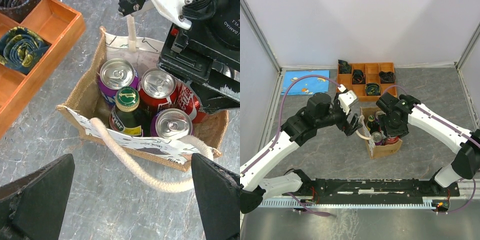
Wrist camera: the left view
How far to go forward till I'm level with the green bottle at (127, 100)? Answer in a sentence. Projected onto the approach axis, the distance from the fingertips to the green bottle at (127, 100) comes to 10.0 cm.
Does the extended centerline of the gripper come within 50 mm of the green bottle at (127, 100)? Yes.
